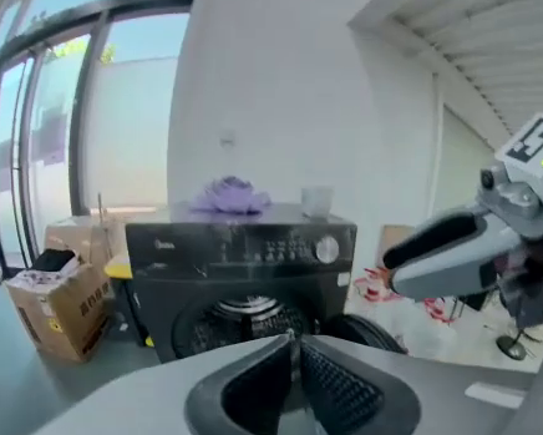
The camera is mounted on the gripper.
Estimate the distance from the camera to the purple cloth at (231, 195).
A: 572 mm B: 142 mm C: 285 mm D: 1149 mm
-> A
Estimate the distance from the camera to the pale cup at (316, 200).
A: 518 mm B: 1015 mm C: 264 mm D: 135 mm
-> A
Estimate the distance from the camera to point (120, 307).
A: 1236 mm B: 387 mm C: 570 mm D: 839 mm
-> D
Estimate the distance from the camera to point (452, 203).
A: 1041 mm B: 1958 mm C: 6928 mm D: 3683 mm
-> B
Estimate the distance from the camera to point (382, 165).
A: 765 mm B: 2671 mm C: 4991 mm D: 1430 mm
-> D
